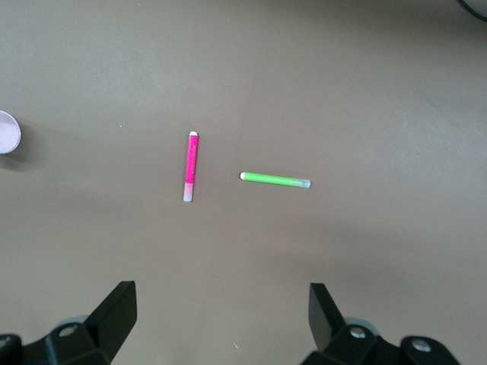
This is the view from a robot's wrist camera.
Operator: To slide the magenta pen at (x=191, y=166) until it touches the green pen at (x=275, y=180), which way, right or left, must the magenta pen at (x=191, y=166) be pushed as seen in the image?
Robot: right
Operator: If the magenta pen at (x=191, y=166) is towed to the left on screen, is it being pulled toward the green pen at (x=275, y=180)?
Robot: no
